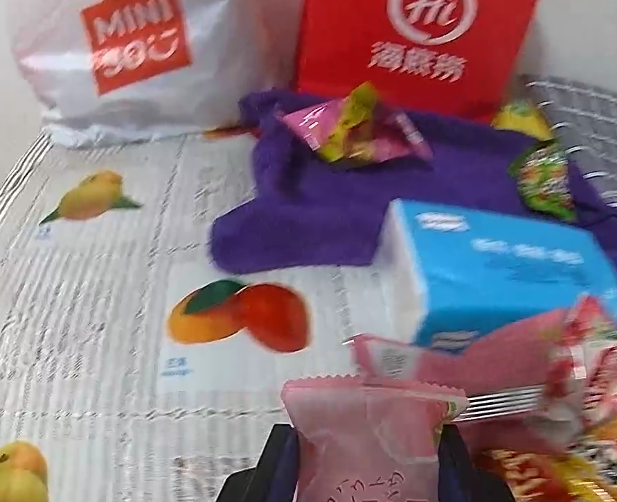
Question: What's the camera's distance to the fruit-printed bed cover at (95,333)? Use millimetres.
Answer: 222 mm

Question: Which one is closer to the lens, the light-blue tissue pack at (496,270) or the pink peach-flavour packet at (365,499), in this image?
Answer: the pink peach-flavour packet

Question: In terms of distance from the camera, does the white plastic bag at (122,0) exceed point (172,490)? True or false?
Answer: true

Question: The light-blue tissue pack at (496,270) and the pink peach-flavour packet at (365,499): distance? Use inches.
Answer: 5.9 in

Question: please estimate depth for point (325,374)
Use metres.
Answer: 0.218 m

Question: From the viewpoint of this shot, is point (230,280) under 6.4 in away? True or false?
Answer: false

